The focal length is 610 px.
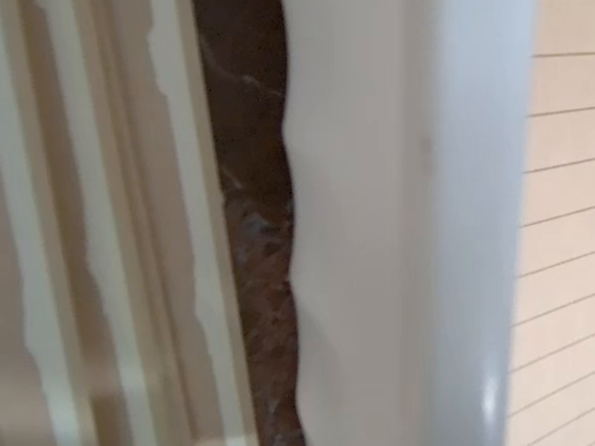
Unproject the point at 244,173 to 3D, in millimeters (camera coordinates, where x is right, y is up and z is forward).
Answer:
(-8, 8, 111)

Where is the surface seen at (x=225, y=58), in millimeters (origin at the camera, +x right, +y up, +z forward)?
(-10, 25, 104)

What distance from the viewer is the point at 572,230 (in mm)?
137

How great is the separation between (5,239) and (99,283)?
1.3 centimetres

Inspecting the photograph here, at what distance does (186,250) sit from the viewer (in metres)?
0.104

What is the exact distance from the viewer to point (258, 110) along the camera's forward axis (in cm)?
10.8

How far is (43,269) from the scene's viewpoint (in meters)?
0.098

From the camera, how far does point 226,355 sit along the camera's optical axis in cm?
11.2

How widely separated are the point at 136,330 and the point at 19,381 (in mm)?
16

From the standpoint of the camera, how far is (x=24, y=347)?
3.94 inches

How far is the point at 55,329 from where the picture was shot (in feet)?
0.331

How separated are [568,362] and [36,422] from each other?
11.8 centimetres

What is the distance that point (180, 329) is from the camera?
0.108m

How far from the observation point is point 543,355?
0.145 m

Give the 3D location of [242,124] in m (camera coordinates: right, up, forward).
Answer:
(-0.008, 0.016, 0.108)
